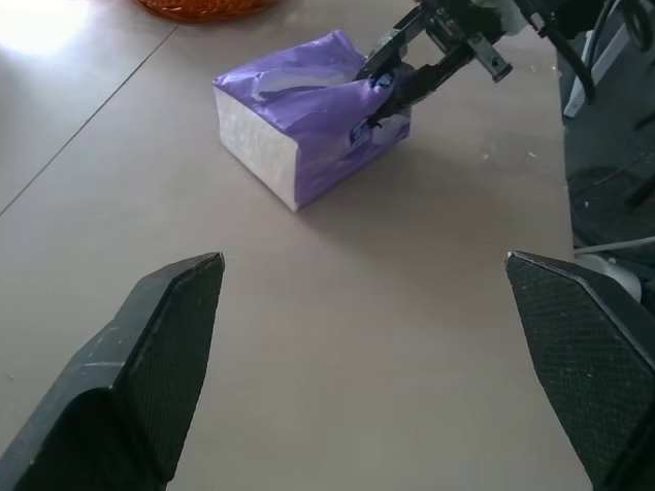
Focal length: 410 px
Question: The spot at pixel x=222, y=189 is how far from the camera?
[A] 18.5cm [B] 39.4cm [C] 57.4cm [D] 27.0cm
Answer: D

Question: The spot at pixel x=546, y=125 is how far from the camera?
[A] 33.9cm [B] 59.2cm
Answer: A

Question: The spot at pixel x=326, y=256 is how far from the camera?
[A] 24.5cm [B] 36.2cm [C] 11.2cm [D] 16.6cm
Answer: A

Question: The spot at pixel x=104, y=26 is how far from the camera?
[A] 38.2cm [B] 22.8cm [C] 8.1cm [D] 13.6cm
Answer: A

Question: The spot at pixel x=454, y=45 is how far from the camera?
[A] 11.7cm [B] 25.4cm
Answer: B

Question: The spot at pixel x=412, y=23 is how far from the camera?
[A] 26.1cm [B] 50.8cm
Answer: A

